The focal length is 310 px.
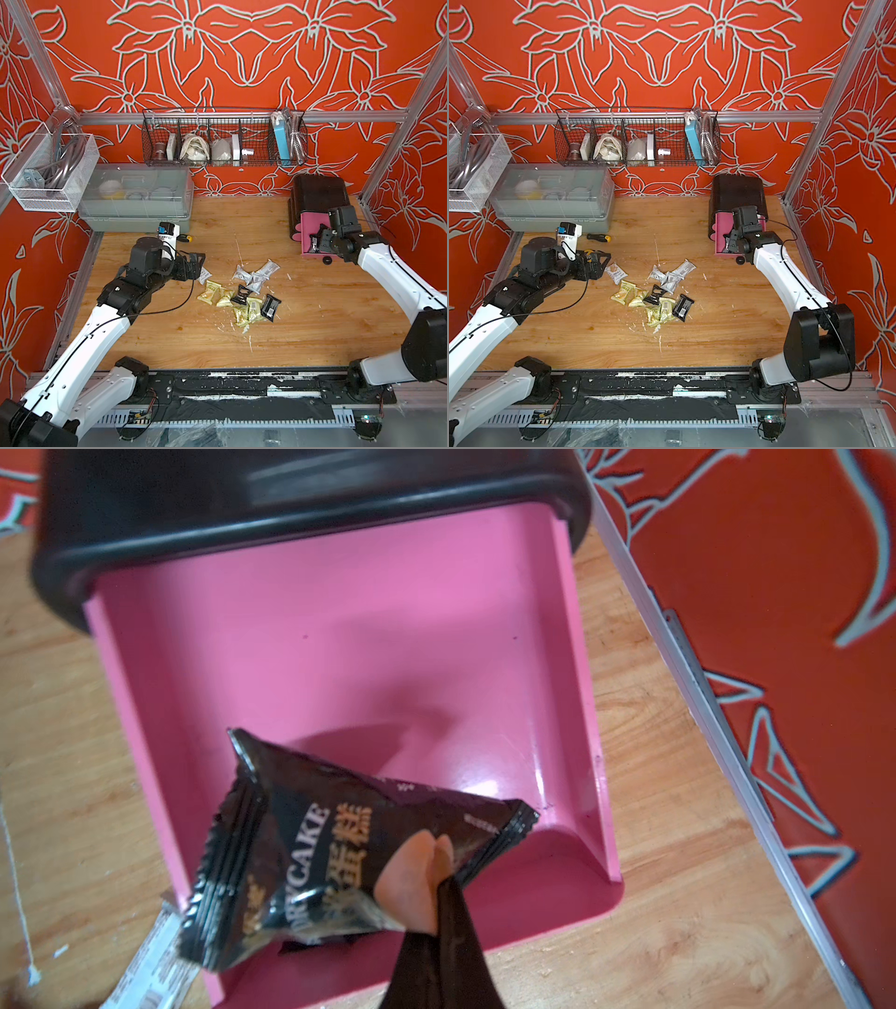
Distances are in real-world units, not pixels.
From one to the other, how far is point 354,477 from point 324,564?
5.0 cm

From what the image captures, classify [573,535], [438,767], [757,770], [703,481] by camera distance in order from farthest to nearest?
[757,770] → [703,481] → [438,767] → [573,535]

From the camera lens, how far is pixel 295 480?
0.099m

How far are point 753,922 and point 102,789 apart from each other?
52.0 cm

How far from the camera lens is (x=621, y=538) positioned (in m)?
0.385

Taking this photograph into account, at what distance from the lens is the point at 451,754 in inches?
6.04

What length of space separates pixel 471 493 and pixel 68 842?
360mm

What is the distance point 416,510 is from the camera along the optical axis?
0.100 m

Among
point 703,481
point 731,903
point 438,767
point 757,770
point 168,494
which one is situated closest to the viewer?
point 168,494

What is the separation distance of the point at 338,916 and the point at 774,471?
0.380 meters

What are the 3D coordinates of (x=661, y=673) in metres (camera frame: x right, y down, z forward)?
(0.205, -0.042, 0.288)

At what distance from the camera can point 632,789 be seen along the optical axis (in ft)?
0.865

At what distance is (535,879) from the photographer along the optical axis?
147mm

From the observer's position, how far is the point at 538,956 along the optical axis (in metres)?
0.232

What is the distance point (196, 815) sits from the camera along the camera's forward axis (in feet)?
0.424

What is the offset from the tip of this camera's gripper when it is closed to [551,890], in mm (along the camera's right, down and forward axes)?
(49, 19, 43)

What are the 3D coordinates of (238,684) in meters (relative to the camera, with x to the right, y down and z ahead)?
(-0.090, -0.015, 0.142)

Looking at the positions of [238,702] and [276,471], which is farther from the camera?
[238,702]

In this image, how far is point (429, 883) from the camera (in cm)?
8.1

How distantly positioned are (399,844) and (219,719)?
4.30 inches

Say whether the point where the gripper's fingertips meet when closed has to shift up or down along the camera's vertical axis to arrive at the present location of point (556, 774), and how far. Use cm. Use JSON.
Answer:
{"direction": "up", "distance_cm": 2.7}

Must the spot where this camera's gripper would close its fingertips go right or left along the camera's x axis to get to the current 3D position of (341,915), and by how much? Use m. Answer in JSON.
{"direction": "left", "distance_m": 0.026}

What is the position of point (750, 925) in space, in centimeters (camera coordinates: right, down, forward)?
(24.0, 14.6, 24.1)

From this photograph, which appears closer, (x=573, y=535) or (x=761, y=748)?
(x=573, y=535)

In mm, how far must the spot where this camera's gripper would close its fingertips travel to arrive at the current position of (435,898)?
17

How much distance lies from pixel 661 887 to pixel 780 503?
0.284m

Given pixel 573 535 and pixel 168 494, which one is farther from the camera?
pixel 573 535
